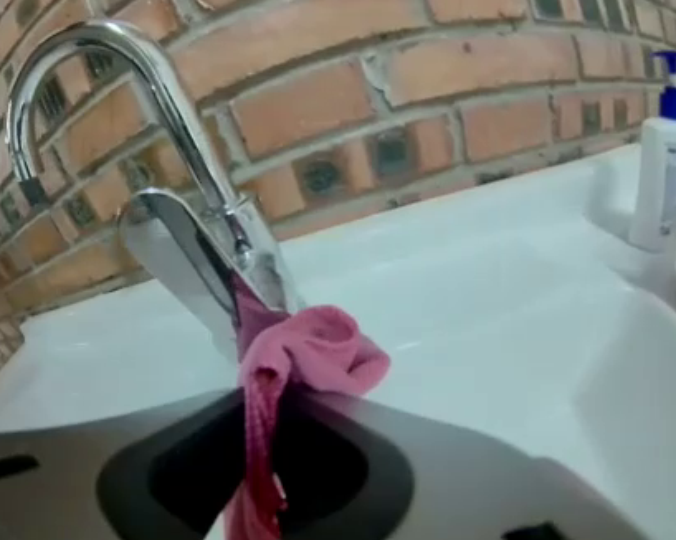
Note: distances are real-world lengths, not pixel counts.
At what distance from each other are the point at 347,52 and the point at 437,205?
15.4cm

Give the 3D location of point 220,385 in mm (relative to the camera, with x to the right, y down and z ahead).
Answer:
(-87, 94, 171)

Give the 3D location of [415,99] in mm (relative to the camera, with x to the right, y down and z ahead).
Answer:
(73, -140, 190)

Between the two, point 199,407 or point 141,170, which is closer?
point 199,407

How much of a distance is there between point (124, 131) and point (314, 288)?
0.230 m

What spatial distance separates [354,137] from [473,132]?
11.5 cm

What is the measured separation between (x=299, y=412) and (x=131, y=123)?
0.838 ft

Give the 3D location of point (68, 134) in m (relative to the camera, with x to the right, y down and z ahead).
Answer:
(-0.255, -0.138, 0.130)

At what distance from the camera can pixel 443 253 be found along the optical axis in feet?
0.721

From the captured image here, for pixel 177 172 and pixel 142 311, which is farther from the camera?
pixel 142 311

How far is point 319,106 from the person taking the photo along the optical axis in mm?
180

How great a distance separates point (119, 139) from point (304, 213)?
7.60 inches

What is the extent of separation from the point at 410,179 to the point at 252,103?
6.05 inches

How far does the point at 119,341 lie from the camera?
20.6cm

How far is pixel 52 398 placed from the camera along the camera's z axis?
15.7 cm

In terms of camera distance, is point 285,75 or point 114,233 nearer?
point 285,75

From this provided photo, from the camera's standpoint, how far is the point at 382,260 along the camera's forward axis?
0.225 meters

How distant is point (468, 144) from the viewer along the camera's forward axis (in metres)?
0.218

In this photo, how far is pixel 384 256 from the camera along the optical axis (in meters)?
0.226

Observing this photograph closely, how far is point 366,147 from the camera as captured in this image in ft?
0.672

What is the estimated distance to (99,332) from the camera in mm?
214
